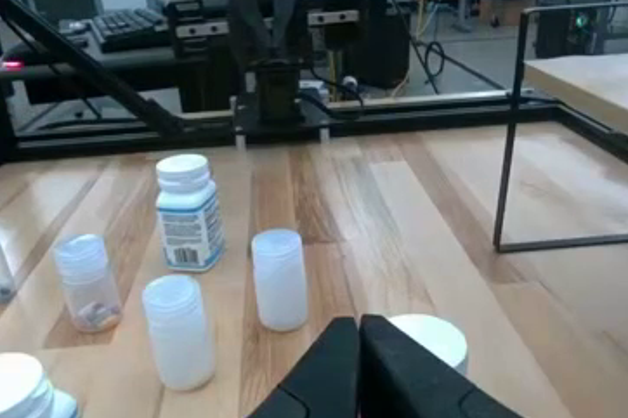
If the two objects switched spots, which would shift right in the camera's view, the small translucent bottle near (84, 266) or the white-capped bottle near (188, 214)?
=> The small translucent bottle.
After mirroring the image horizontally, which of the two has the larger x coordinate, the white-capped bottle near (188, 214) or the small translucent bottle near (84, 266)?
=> The small translucent bottle.
